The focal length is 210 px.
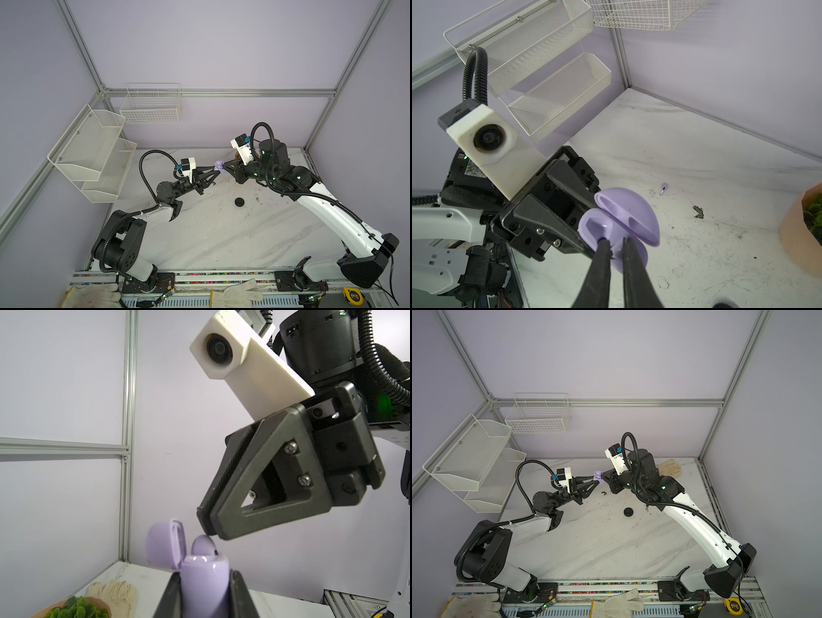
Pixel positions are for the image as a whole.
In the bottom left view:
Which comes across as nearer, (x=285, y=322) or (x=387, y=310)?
(x=285, y=322)

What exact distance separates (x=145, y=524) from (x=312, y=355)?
2.561ft

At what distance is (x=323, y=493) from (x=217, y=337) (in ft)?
0.380

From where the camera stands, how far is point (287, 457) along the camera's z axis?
13.2cm

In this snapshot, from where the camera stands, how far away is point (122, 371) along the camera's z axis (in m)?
0.762

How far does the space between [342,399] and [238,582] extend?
11.2 cm

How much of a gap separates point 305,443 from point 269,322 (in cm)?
8.3

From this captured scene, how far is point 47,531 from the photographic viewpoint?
0.526 m

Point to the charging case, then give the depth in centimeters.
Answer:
(204,591), 8.0 centimeters

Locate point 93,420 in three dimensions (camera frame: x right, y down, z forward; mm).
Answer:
(-339, -124, 645)

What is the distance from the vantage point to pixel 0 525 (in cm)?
42.7

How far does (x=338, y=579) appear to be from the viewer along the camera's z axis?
67.1cm

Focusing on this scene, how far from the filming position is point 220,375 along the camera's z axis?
0.151 meters

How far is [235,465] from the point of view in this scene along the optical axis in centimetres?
13.5

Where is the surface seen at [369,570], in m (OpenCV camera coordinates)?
(0.516, 0.312, 0.650)

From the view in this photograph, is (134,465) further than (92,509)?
Yes

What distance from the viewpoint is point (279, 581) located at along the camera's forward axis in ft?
2.334

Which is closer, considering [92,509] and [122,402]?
[92,509]
